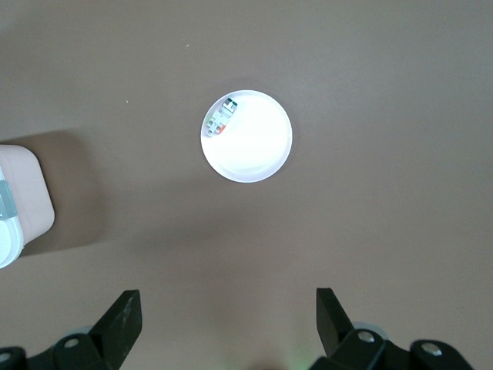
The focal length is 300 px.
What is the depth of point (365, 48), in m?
0.583
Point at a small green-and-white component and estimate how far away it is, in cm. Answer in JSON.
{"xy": [224, 116], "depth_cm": 58.1}
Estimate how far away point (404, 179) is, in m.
0.628
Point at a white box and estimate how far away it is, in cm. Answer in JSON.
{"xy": [19, 200], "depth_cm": 53.9}
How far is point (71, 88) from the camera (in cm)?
61.1
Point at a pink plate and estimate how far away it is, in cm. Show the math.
Pixel: (254, 147)
Edge pixels: (246, 90), (246, 183)
Apparent span = 183 − 90 = 93 px
Actual span ≈ 18.7 cm
Distance = focal length × actual span ÷ apparent span = 300 × 18.7 ÷ 93 = 60.3 cm
